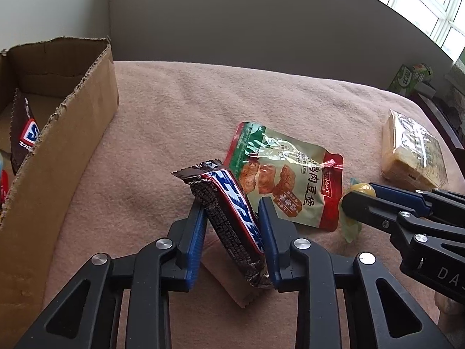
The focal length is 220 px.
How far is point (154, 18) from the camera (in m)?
0.530
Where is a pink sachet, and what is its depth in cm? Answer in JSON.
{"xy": [233, 290], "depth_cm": 10.5}
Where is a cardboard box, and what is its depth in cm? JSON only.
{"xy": [59, 138], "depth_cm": 8.9}
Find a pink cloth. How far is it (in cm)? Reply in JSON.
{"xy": [173, 109], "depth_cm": 18.9}
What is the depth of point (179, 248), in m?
0.076
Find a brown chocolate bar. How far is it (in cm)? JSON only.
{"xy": [228, 212], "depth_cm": 10.3}
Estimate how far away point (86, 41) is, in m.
0.130
